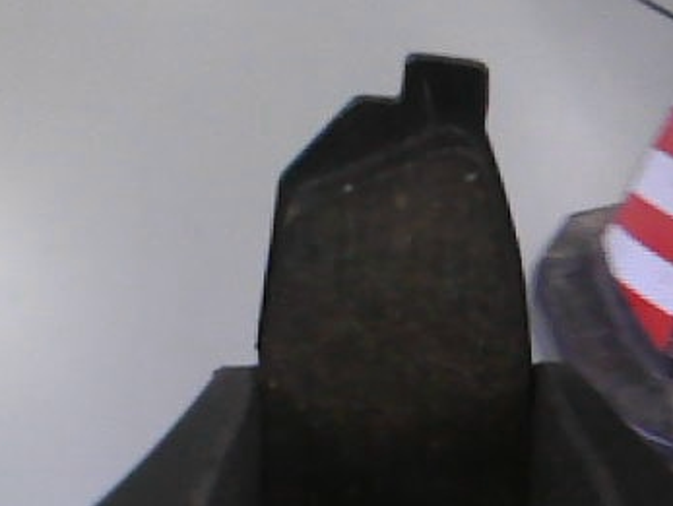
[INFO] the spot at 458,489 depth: 0.13 m
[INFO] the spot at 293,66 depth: 1.60 m
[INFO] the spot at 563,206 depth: 1.38 m
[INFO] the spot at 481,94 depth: 0.14 m
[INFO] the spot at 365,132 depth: 0.14 m
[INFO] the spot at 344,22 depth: 1.67 m
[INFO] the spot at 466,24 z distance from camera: 1.65 m
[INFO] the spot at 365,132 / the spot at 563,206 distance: 1.28 m
